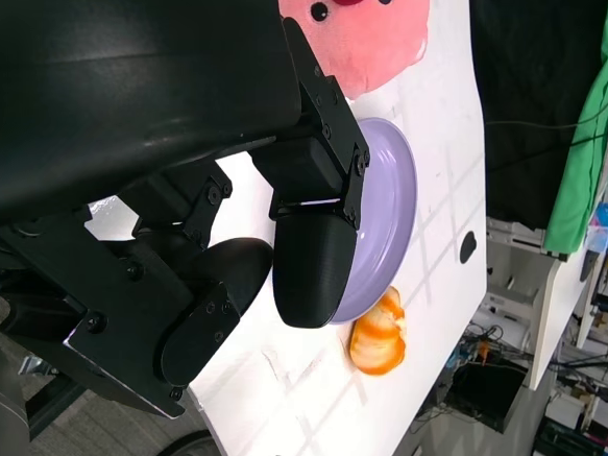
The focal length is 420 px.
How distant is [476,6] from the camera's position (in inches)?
30.30

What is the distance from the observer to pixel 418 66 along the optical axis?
0.450 metres

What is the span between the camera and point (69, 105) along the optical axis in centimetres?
5.5

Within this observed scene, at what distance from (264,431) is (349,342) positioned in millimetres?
142

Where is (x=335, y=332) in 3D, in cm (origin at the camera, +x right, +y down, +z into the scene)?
(3.5, 11.7, 46.1)

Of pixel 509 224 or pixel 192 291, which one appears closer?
pixel 192 291

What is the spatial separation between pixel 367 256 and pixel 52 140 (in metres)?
0.419

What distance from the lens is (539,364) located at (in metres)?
1.317

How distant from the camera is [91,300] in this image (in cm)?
7.5

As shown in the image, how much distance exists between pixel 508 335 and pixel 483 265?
73.84 inches

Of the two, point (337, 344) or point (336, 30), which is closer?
point (336, 30)

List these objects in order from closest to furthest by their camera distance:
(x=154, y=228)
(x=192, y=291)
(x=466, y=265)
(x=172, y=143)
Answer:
(x=172, y=143)
(x=192, y=291)
(x=154, y=228)
(x=466, y=265)

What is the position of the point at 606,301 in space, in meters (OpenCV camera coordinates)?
(1.875, 0.453, 2.512)

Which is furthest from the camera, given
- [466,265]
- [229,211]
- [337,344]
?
[466,265]

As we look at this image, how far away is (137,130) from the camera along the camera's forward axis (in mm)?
62

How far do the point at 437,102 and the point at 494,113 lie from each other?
45.3 centimetres

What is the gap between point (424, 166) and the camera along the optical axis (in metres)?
0.521

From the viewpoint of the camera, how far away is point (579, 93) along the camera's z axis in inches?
30.02

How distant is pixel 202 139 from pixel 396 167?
40.3cm

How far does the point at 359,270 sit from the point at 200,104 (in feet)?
1.306

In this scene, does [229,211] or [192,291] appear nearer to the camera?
[192,291]

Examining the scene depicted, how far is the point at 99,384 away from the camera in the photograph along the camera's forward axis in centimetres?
8.3

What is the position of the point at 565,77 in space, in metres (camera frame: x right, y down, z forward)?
(0.486, -0.279, 0.759)
